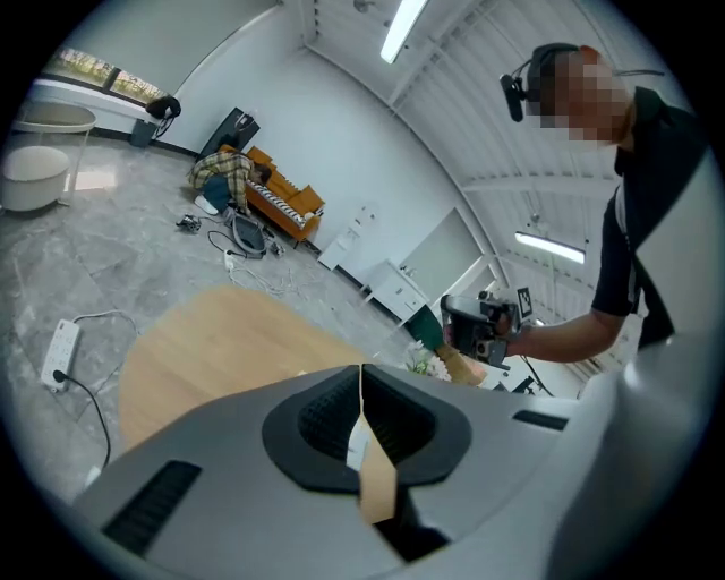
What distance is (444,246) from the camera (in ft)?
10.573

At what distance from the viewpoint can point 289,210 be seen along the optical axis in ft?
6.599

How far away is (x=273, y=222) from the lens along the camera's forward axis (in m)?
2.219

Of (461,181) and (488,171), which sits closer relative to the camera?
(488,171)

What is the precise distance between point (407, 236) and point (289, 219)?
6.578 feet

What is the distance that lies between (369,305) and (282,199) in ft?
6.904

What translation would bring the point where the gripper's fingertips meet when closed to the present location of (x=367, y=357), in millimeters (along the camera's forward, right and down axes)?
(481, 16, 210)

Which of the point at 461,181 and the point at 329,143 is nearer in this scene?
the point at 329,143

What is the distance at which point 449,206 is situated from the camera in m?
2.868

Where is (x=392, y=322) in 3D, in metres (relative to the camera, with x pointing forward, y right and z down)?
(3.123, 0.588, 0.701)

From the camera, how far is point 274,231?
6.977ft

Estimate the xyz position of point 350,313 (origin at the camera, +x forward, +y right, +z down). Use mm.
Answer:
(2019, -126, 339)

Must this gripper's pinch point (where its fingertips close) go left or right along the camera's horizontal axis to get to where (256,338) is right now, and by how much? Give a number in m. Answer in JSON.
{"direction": "left", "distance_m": 0.228}

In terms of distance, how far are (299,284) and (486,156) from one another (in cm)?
298.5

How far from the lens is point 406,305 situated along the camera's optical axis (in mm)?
3042

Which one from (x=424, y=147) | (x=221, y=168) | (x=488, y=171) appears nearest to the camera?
(x=221, y=168)

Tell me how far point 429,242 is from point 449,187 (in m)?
1.119

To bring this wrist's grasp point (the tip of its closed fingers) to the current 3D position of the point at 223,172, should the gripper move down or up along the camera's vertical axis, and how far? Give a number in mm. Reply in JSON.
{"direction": "up", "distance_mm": 1045}

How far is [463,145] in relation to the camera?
6.178 ft

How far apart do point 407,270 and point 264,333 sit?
3.067 metres

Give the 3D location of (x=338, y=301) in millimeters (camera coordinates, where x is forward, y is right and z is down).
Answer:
(2008, -273, 202)

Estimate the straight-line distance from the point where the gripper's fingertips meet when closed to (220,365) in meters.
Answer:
0.277

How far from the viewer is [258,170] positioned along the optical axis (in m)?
1.331

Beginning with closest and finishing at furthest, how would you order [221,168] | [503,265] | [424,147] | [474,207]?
[221,168], [424,147], [474,207], [503,265]

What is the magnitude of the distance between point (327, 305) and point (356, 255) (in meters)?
1.458

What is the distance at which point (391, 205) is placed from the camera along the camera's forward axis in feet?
8.888
